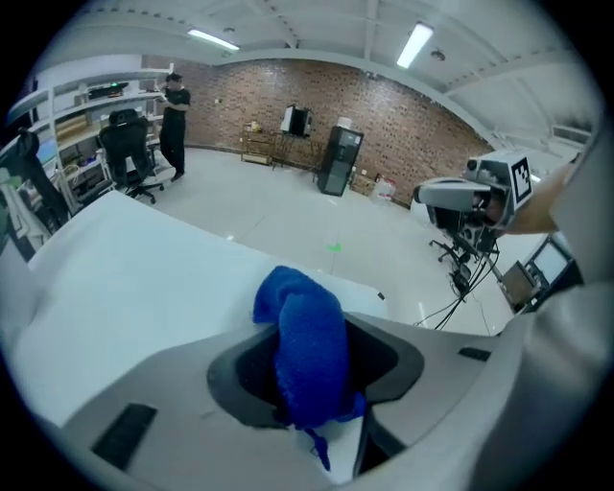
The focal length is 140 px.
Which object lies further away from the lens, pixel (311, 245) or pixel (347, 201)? Pixel (347, 201) is the farther one.
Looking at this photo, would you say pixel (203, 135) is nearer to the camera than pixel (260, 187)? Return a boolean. false
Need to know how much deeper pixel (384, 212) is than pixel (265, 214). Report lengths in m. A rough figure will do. Estimated 0.9m.
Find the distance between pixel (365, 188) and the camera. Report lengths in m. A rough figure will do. About 2.8m.
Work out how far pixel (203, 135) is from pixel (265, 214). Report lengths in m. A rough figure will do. Looks like 4.0m.
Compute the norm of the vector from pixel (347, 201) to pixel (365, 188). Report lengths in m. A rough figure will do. Around 0.8m, point to point.
